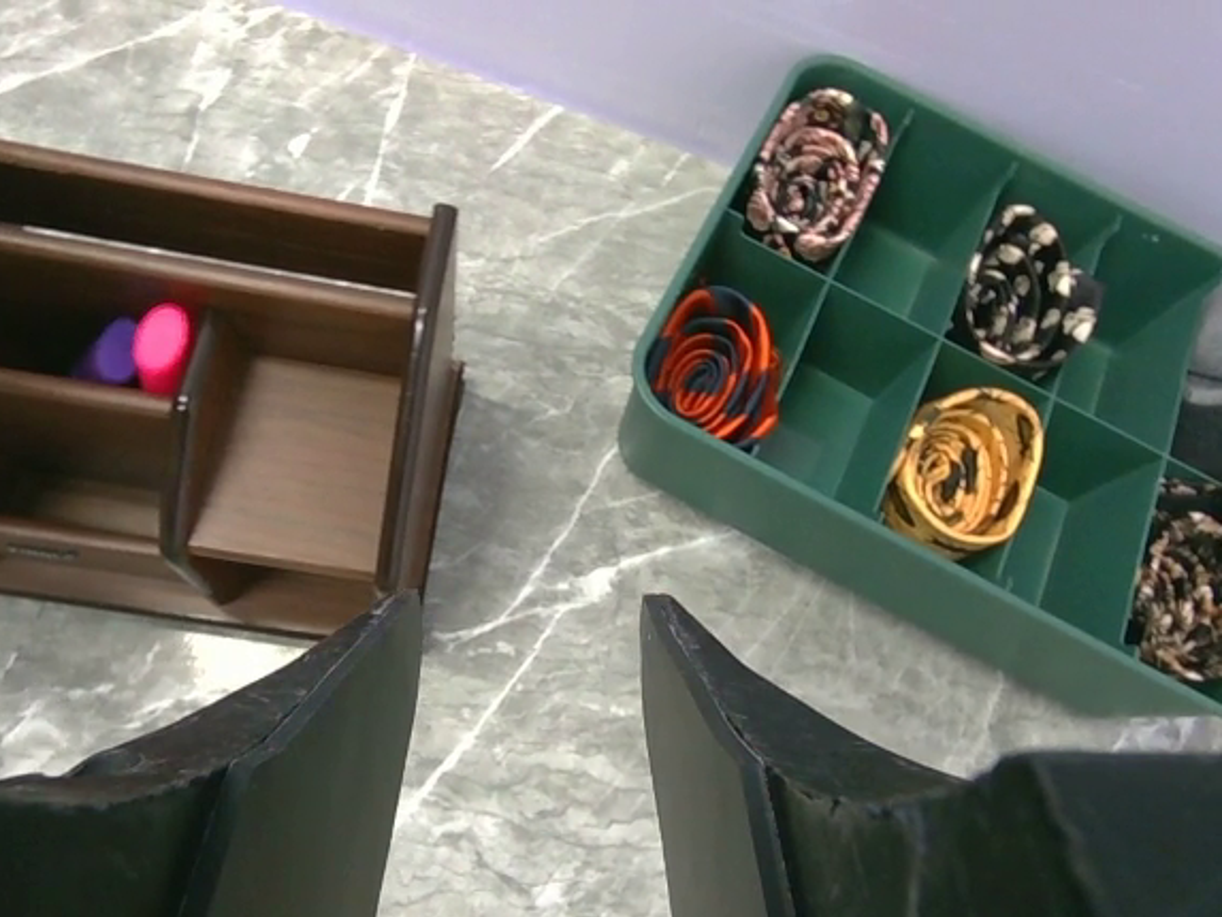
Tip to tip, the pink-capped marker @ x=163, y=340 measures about 3 cm.
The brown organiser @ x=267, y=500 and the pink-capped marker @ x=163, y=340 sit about 6 cm from each other.
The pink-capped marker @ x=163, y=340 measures 2 cm across.
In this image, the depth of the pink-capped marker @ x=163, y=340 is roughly 28 cm.
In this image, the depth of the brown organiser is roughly 30 cm.
